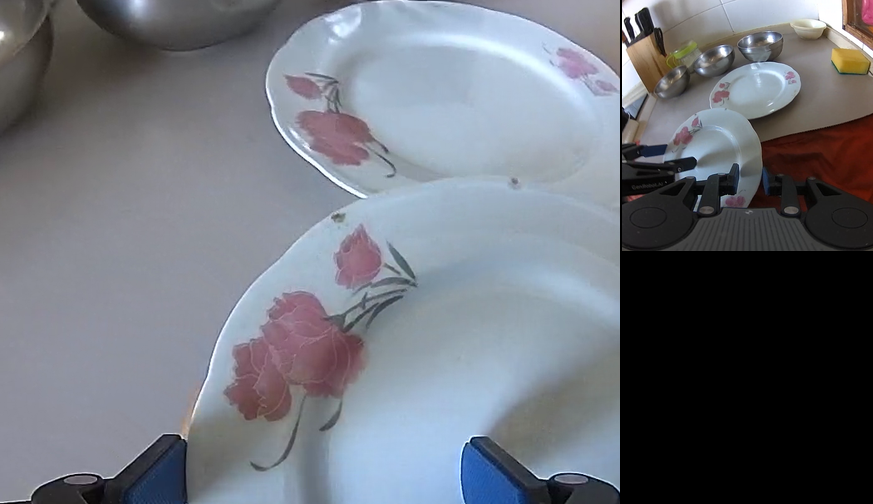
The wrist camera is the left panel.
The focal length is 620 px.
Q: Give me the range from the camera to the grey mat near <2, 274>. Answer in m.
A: Depth: 0.217 m.
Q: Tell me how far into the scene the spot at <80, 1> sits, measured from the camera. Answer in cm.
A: It's about 26.9 cm away.
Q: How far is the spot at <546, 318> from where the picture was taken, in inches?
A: It's 6.4 in away.
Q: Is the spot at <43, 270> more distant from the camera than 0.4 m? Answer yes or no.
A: no
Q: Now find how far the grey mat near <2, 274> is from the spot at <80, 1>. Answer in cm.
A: My estimate is 14.0 cm.
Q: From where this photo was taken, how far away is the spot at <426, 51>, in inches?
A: Approximately 11.9 in.
